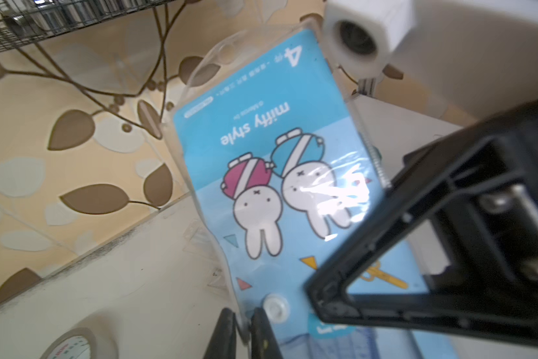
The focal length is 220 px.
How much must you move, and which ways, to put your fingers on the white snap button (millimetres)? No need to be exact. 15 mm right, 1 mm up, 5 mm forward
